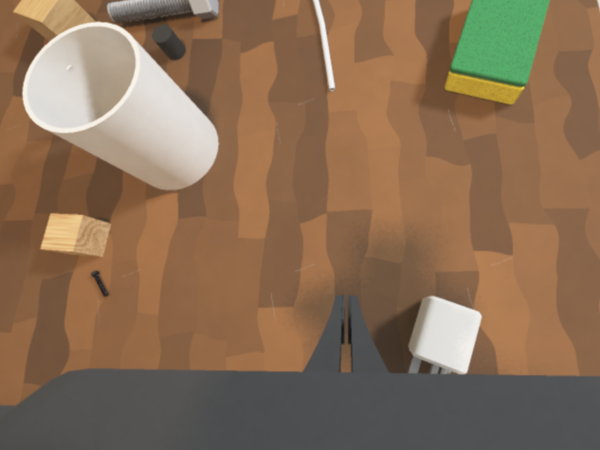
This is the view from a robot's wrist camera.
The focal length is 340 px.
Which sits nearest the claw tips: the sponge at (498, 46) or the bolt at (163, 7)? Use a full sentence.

Between the bolt at (163, 7) and the sponge at (498, 46), the end-of-arm tool is nearest to the sponge.

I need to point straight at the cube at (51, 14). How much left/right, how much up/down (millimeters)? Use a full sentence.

To point right at the cube at (51, 14), I need to shift 308 millimeters to the left and 205 millimeters up.

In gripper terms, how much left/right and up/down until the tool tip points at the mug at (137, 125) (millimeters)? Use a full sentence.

The alignment correction needed for the mug at (137, 125) in the end effector's frame is 148 millimeters to the left and 79 millimeters up.

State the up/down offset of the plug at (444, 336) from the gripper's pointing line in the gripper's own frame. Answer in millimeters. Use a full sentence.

In the gripper's frame, the plug at (444, 336) sits relative to its pointing line, up or down, at 62 millimeters down.

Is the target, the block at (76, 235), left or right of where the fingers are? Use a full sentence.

The block at (76, 235) lies to the gripper's left.

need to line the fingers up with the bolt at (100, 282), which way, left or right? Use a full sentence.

In this image, the bolt at (100, 282) sits on the gripper's left.

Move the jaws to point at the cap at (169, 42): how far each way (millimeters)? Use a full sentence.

Along its own axes, the gripper should go toward the cap at (169, 42) by 182 millimeters to the left and 174 millimeters up.

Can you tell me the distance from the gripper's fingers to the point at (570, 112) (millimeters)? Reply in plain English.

Straight-line range from the fingertips to the point at (570, 112): 294 millimeters.

